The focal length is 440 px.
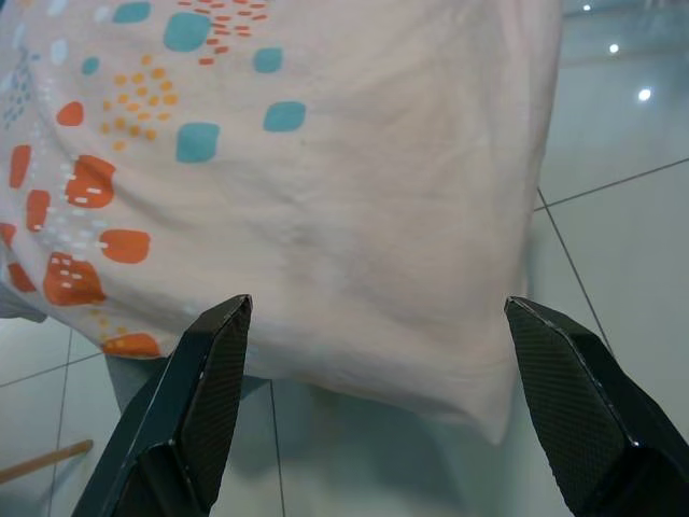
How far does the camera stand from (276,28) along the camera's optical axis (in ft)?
0.882

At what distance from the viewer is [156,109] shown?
0.269m

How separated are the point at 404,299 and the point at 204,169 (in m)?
0.135

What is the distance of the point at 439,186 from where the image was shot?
8.92 inches

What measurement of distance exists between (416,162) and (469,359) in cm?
10.3

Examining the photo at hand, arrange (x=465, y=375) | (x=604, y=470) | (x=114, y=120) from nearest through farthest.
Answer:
(x=604, y=470) → (x=465, y=375) → (x=114, y=120)

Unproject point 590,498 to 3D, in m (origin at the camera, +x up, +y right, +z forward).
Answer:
(-0.043, 0.042, 0.074)

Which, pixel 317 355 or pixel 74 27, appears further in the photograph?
pixel 74 27

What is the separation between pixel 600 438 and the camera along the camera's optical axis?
7.2 centimetres

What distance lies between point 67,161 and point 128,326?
11.4cm

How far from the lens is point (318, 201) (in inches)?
9.21

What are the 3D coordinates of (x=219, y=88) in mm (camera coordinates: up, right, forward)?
(95, -75, 263)

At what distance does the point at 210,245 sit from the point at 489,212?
0.495 ft

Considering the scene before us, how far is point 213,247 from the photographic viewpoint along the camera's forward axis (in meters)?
0.242

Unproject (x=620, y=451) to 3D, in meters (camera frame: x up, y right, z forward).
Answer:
(-0.031, 0.042, 0.067)

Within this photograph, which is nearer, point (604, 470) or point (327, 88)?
point (604, 470)

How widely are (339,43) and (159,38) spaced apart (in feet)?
0.396

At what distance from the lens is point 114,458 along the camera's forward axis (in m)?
0.063

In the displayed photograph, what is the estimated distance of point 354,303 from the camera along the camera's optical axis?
0.724ft

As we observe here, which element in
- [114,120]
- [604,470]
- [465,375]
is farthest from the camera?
[114,120]

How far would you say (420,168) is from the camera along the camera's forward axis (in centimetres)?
23.0

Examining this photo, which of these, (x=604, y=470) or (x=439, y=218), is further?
(x=439, y=218)

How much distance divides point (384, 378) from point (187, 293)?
0.116 meters
